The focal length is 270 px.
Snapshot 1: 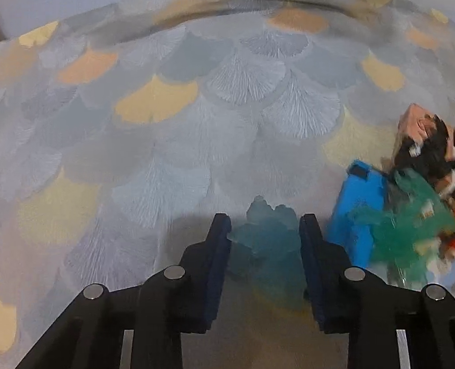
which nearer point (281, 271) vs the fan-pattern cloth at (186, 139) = point (281, 271)
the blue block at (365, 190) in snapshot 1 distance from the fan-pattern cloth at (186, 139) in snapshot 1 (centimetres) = 10.3
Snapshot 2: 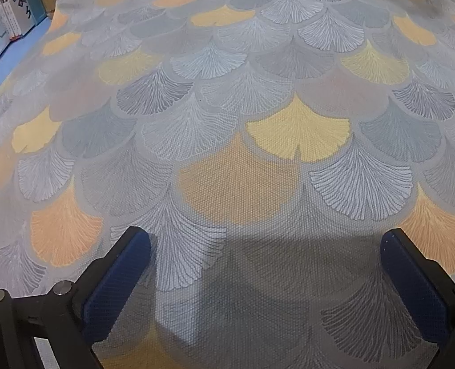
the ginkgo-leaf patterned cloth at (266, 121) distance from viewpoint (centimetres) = 14.6
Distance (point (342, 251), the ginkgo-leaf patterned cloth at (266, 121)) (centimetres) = 8.0
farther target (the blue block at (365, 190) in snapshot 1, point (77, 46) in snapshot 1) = point (77, 46) in snapshot 1
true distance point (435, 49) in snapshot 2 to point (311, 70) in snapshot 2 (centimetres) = 13.8
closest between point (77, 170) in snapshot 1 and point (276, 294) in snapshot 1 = point (276, 294) in snapshot 1
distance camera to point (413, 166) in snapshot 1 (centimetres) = 11.2
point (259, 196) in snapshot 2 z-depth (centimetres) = 12.4
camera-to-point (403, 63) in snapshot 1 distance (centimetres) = 20.5
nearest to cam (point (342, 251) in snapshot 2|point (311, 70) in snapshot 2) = point (342, 251) in snapshot 2
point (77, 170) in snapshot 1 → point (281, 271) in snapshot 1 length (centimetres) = 12.6
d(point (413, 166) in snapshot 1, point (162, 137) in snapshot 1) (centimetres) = 13.9
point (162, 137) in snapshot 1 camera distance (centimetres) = 15.8
